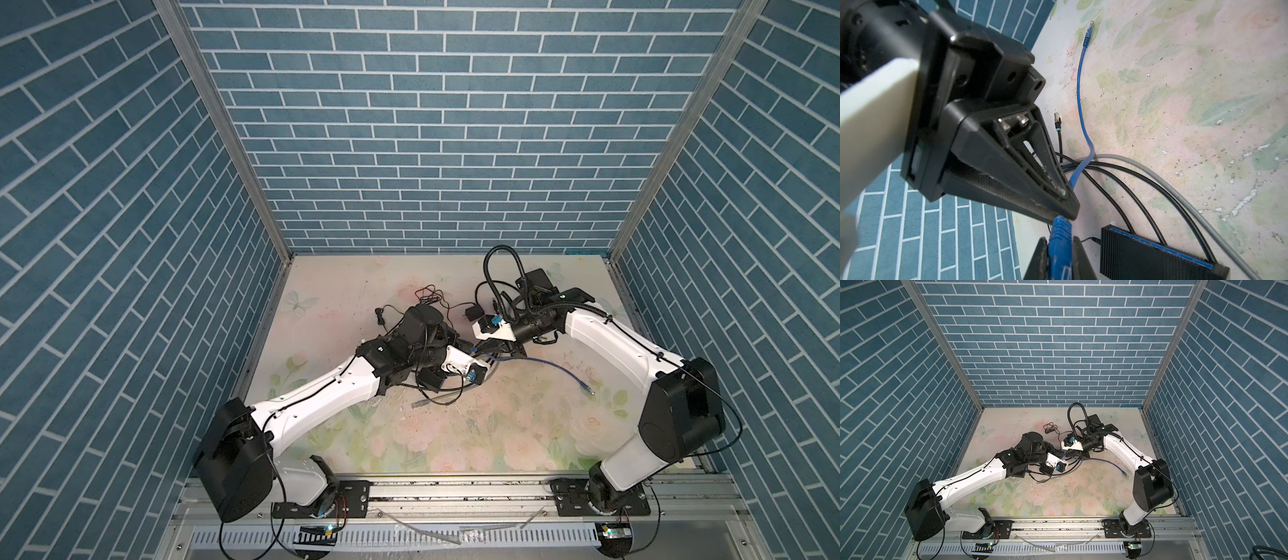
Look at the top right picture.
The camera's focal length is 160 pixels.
Which is the closer one to the gripper tips, the switch at pixel (1155,252) or the gold plug at pixel (1057,119)?
Answer:
The nearer one: the switch.
